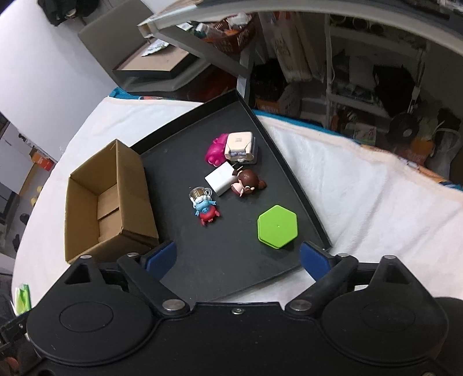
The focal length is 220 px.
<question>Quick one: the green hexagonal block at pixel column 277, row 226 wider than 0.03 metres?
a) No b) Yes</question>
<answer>b)</answer>
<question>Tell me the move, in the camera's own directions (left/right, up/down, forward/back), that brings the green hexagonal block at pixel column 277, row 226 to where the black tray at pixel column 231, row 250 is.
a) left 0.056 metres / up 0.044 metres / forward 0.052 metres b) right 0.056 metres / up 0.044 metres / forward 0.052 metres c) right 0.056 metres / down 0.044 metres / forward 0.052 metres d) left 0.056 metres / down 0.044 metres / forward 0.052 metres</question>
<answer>d)</answer>
